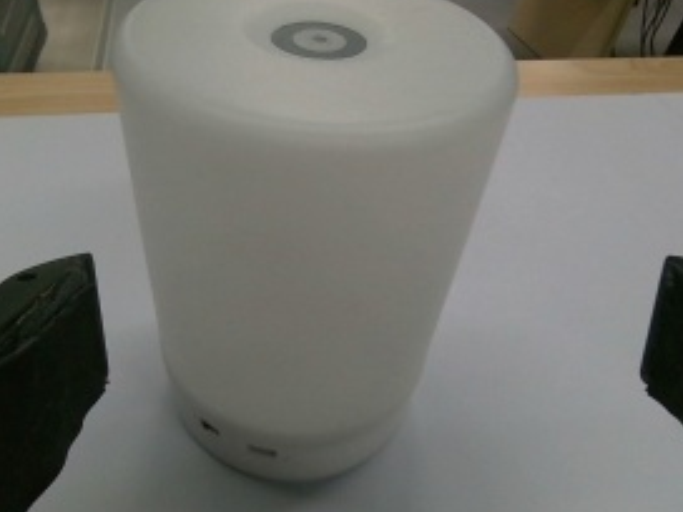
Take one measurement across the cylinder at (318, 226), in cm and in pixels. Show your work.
True size ≈ 7.6 cm
Edges: (128, 161), (453, 273)
Size in pixels = √((453 - 128)² + (273 - 161)²) = 344 px
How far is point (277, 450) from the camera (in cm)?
15.1
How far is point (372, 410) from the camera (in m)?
0.150
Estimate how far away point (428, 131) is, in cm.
9.3
